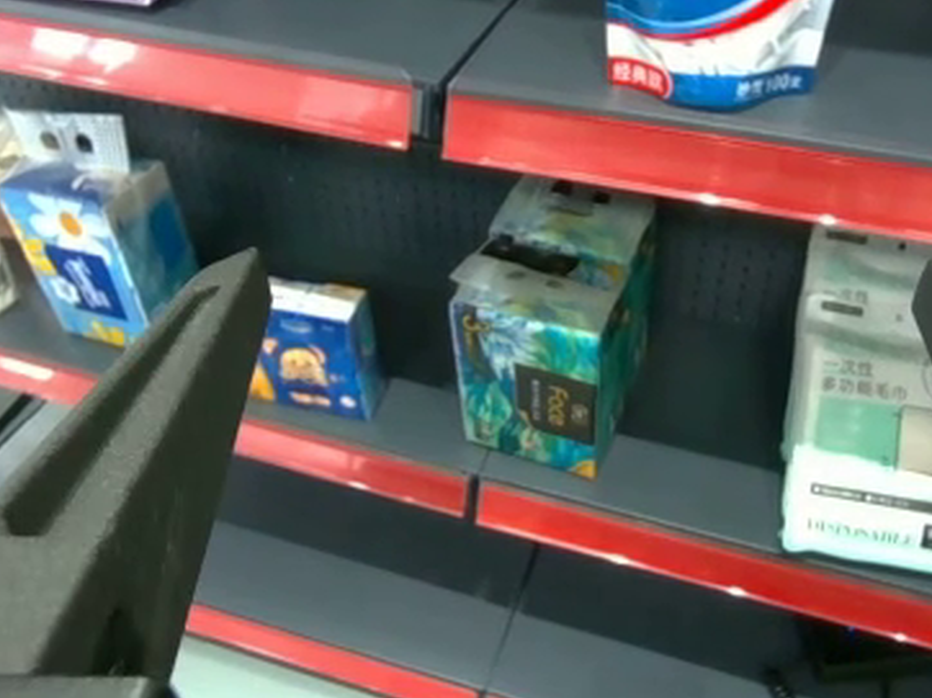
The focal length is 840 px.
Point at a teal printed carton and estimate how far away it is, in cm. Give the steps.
Location: (99, 227)
Edge pixels: (36, 273), (178, 212)
Size in the image = √((178 − 36)² + (273 − 212)²) = 155 px
True size ≈ 14.4 cm
Distance from the camera = focal length × true size / size in the image = 840 × 14.4 / 155 = 78.0 cm
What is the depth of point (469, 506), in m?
0.764
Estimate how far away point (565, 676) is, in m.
0.963
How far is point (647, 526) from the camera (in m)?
0.728
